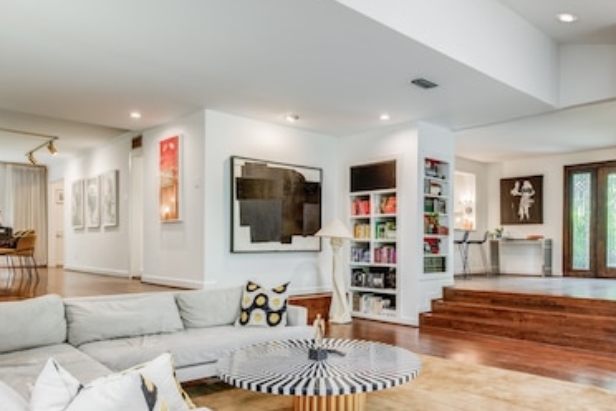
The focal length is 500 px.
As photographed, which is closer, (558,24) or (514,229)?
(558,24)

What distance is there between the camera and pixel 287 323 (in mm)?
4475

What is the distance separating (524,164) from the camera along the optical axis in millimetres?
10720

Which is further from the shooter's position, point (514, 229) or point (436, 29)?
point (514, 229)

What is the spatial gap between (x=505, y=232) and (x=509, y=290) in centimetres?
428

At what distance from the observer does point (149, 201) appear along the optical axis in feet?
24.4

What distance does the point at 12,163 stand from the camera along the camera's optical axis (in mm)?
11747

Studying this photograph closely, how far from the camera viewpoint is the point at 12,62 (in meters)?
4.82

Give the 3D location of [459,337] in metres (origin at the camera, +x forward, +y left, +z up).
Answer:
(5.89, -1.86, -1.62)

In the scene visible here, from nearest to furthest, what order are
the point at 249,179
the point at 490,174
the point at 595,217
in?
1. the point at 249,179
2. the point at 595,217
3. the point at 490,174

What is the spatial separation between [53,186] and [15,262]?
192 cm

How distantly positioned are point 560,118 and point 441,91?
2.80 metres

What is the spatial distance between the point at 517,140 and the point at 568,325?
427 cm

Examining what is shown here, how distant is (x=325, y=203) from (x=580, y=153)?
571cm

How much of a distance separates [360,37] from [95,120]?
445 centimetres

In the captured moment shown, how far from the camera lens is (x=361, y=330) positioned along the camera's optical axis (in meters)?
6.42

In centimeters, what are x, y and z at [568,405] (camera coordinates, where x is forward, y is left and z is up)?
(335, -187, -143)

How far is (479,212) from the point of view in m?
11.0

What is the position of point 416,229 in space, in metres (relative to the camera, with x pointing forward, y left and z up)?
(6.83, -1.51, -0.35)

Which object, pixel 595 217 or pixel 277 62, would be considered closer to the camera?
pixel 277 62

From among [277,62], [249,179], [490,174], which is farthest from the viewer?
[490,174]

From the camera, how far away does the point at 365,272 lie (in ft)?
24.9

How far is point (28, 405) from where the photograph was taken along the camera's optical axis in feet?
5.73
